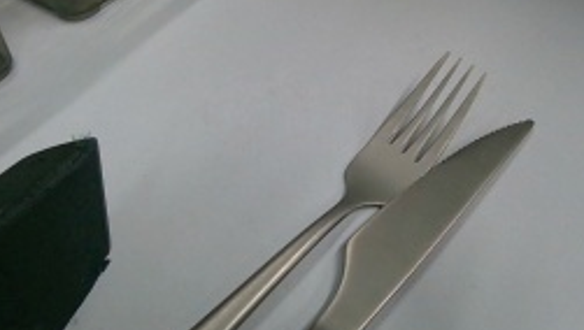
the spot at (538, 175) camera distance: 181 mm.
the steel knife located at (401, 247) camera depth: 158 mm.
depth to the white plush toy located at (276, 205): White plush toy not found.
depth at the steel fork located at (326, 224): 162 mm.
